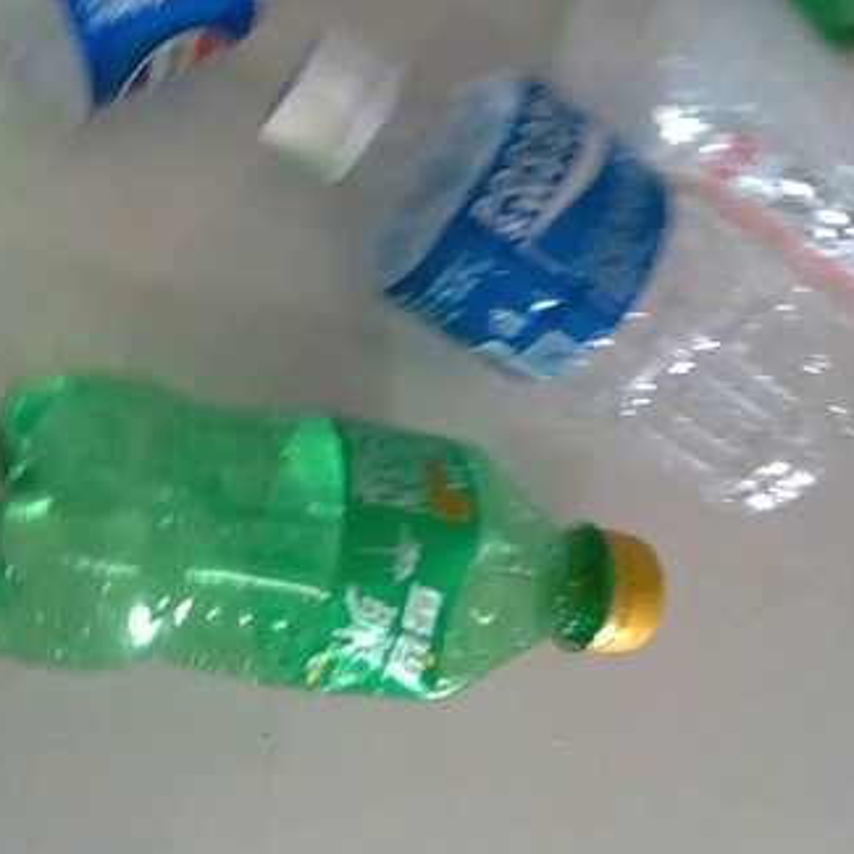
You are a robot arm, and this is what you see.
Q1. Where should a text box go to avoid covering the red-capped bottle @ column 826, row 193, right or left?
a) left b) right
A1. a

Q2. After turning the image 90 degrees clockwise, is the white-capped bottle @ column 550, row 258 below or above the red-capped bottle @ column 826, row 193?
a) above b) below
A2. a

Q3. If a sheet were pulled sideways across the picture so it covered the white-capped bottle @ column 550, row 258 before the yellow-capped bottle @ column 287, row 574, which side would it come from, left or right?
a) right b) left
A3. a

